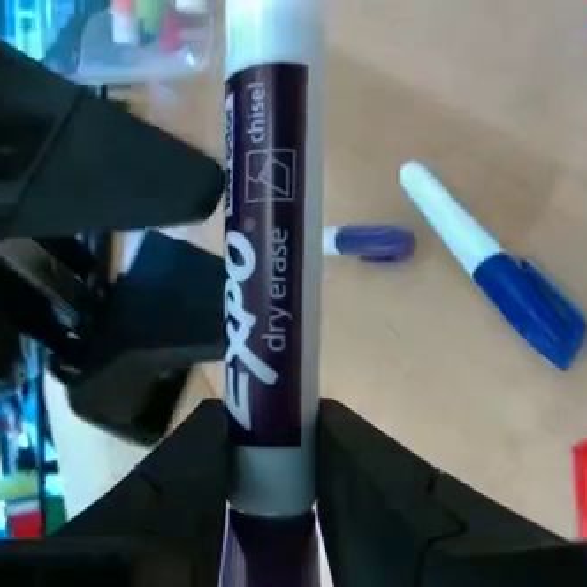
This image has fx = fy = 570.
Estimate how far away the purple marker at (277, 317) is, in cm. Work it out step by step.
Physical size ≈ 1.5 cm
Opposite edges: (225, 317), (317, 318)
Apparent size = √((317 − 225)² + (318 − 317)²) = 92 px
Depth = focal length × physical size / apparent size = 570 × 1.5 / 92 = 9.3 cm
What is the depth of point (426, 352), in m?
0.214
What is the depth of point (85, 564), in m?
0.034
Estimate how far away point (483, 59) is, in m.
0.178
